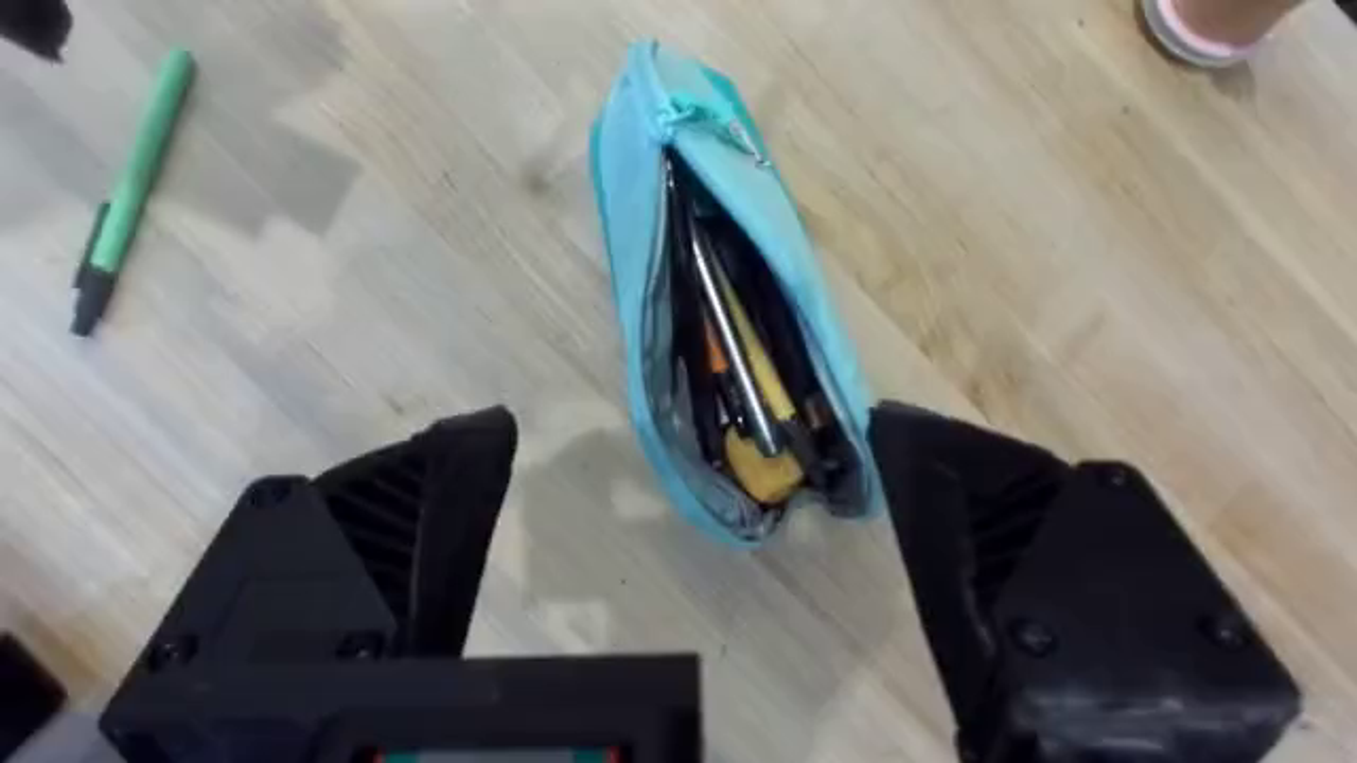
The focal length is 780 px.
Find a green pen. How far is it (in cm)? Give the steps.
Location: (132, 187)
Opposite edges: (74, 331), (184, 51)
Apparent span = √((184 - 74)² + (331 - 51)²) = 301 px
Actual span ≈ 14.3 cm
Depth = focal length × actual span / apparent span = 780 × 14.3 / 301 = 37.1 cm
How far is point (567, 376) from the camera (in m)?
0.389
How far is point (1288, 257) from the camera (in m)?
0.427
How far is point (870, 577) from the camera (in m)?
0.399
